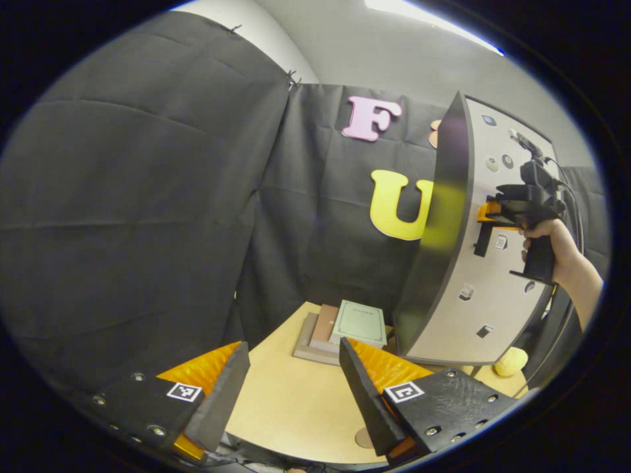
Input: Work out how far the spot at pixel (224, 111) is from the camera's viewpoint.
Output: 66.3 centimeters
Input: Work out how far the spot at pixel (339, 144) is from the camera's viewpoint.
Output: 94.4 centimeters
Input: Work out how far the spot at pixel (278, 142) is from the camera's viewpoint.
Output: 97.2 centimeters
